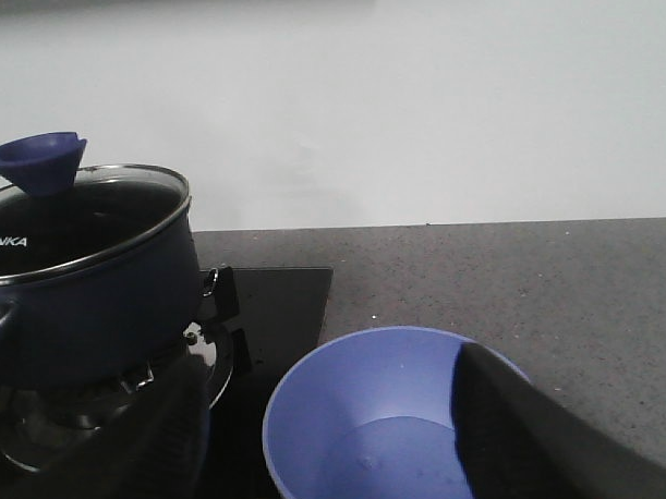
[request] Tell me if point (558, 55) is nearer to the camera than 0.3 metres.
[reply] No
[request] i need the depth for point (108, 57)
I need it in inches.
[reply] Roughly 22.7 inches
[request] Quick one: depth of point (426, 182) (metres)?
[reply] Roughly 0.607 metres
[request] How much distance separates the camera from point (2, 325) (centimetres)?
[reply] Roughly 29.7 centimetres
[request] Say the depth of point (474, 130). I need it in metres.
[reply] Roughly 0.572 metres
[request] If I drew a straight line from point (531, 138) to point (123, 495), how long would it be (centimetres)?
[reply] Roughly 57.4 centimetres
